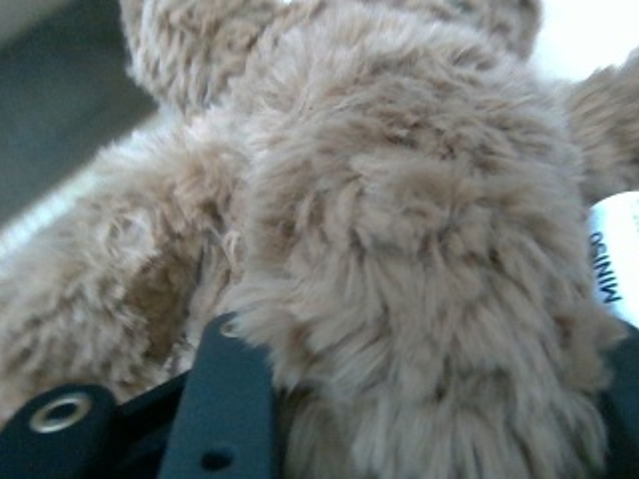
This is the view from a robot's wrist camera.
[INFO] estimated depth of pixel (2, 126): 9.4 in
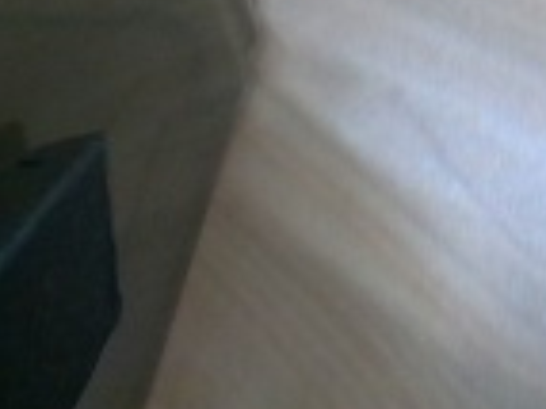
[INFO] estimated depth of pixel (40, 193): 3.4 in
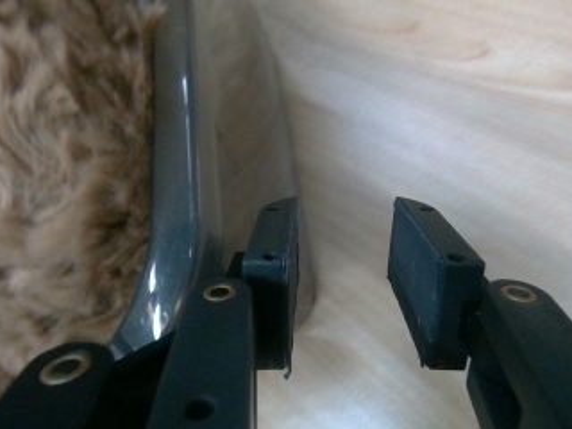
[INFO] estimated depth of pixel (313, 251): 7.7 in
